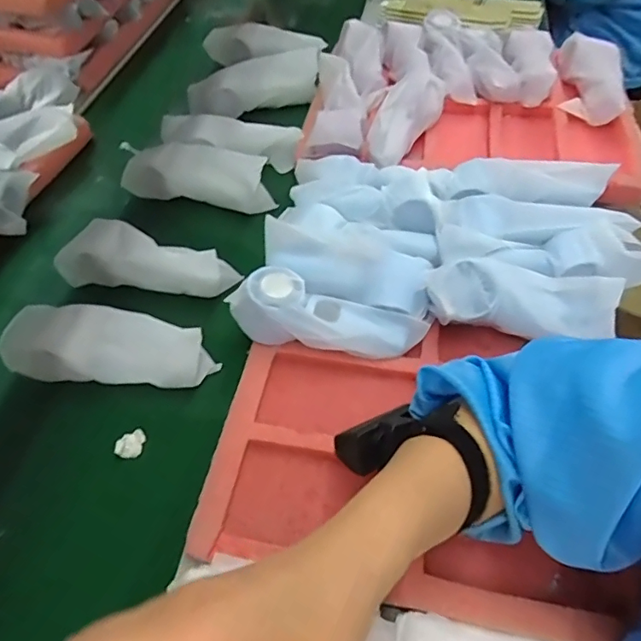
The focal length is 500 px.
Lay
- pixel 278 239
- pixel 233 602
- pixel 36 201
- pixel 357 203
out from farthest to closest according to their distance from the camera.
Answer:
pixel 36 201 > pixel 357 203 > pixel 278 239 > pixel 233 602

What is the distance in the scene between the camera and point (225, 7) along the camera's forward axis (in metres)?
1.321

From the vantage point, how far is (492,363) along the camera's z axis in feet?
1.178

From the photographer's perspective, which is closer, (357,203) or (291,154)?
(357,203)

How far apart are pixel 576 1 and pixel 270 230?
959 mm

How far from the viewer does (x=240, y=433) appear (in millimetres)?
423

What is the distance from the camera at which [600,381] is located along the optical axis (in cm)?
27.7

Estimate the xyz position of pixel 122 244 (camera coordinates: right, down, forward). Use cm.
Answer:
(-21.5, -8.2, 53.8)

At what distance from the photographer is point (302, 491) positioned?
1.319 feet

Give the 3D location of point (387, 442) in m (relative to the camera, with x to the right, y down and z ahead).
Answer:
(0.047, 0.086, 0.350)

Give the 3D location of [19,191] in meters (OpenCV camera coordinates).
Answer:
(-0.376, -0.161, 0.618)

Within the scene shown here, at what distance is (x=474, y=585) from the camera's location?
35.1 cm

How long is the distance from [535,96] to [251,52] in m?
0.462

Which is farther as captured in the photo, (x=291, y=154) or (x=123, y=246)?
(x=291, y=154)

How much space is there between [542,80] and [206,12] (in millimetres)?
1030

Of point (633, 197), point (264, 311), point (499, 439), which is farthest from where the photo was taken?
point (633, 197)

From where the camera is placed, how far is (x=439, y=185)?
55.1cm

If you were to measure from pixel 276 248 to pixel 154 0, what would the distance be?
0.783 m

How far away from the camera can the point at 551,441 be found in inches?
11.02

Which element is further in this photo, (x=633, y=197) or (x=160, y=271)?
(x=633, y=197)

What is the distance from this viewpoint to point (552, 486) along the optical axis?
281 millimetres

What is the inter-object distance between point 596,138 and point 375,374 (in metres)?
0.472

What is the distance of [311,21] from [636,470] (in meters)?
1.240
